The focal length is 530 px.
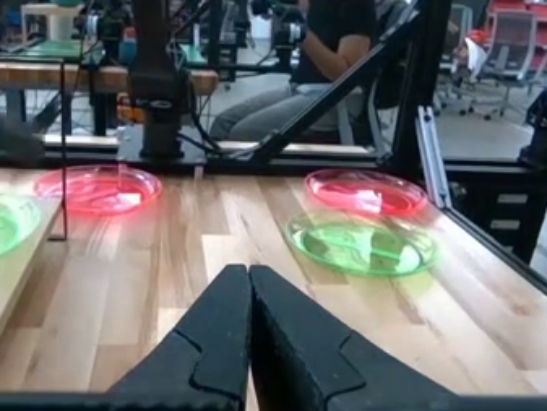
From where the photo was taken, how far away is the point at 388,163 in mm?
814

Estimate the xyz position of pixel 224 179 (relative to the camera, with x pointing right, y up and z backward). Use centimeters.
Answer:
(-7.2, 3.8, -75.4)

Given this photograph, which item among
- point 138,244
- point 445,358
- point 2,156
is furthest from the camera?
point 2,156

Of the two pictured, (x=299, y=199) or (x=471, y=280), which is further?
(x=299, y=199)

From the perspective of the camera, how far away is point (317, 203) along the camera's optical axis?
0.699m

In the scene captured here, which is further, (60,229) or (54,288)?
(60,229)

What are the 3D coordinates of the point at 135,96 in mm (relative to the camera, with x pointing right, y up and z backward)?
(-190, 150, -702)

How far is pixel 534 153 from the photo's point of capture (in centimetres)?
88.3

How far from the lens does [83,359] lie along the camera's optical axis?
36.2 cm

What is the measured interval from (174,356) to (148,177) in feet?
2.153

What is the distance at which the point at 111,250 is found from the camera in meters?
0.517

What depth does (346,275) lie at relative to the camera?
1.732 ft

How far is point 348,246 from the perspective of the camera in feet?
1.923

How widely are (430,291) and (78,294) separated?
324 millimetres

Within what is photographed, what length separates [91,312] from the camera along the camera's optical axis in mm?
416

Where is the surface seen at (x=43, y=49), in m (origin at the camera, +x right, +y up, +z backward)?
(-0.882, 0.598, -1.902)

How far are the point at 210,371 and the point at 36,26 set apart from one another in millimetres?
2399

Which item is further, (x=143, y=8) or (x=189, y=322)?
(x=143, y=8)

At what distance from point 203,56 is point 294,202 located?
152.6 centimetres

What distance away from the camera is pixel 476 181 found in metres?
0.841

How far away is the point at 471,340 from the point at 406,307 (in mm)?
59

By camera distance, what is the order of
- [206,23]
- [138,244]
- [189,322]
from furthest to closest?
[206,23] → [138,244] → [189,322]

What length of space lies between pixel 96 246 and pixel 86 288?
85 millimetres
